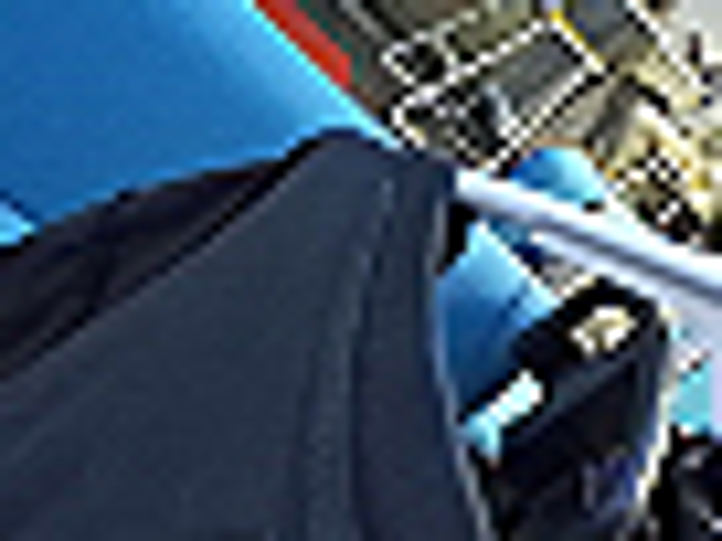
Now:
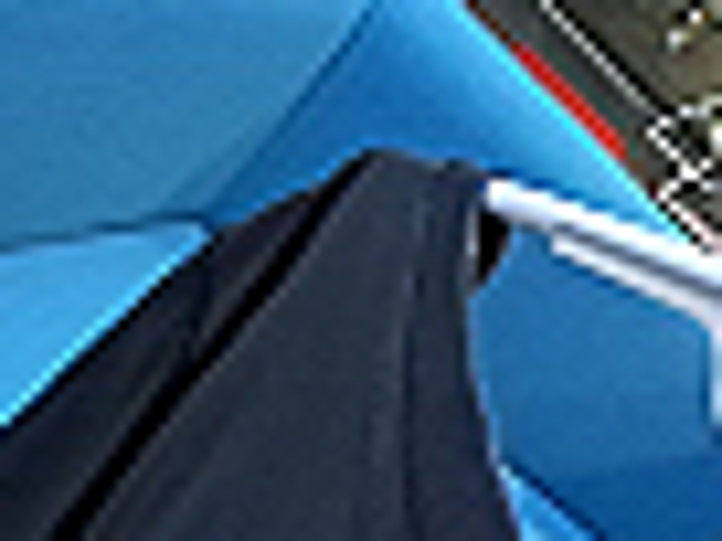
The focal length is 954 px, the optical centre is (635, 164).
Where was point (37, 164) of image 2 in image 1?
out of view
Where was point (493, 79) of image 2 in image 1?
out of view
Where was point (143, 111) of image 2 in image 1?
out of view
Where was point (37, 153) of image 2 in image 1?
out of view
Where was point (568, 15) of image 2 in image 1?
out of view
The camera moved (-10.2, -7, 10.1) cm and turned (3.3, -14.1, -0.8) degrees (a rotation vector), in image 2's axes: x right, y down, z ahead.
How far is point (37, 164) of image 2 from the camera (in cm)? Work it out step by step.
Match in image 1: out of view, so can't triangulate
Depth ≈ 70.3 cm
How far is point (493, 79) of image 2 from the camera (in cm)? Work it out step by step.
Match in image 1: out of view, so can't triangulate
Depth ≈ 96.0 cm
